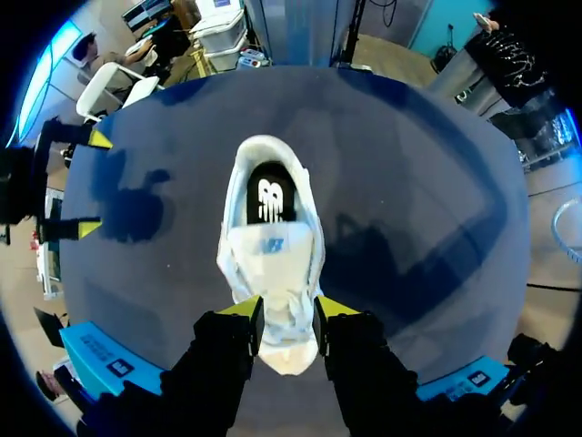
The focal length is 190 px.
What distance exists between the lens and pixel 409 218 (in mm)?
256

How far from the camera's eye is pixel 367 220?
26.0cm

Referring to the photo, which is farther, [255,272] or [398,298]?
[398,298]

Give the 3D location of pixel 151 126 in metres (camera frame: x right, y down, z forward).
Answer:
(-0.308, -0.215, 0.305)

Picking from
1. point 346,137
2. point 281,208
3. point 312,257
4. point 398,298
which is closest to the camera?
point 312,257

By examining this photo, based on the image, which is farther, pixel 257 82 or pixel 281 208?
pixel 257 82

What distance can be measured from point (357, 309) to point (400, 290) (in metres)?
0.074

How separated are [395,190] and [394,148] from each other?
74 millimetres

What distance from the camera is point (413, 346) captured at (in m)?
0.232

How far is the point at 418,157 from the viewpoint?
10.39 inches

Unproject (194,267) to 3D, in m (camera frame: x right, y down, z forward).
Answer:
(-0.149, 0.069, 0.269)

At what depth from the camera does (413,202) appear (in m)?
0.258

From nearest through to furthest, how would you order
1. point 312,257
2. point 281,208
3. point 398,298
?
point 312,257
point 281,208
point 398,298

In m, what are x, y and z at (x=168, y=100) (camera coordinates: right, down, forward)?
(-0.277, -0.280, 0.309)

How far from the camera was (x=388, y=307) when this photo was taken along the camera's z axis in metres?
0.245

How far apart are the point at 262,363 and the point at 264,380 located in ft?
0.129

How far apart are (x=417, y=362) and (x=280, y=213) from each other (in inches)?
14.57

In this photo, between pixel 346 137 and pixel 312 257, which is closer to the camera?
pixel 312 257

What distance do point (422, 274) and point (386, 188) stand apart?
14.9 centimetres

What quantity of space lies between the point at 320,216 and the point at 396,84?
1.107 feet

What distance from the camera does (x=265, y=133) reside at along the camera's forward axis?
28.3 cm

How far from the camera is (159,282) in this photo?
270mm

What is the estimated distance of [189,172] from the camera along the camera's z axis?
11.22 inches
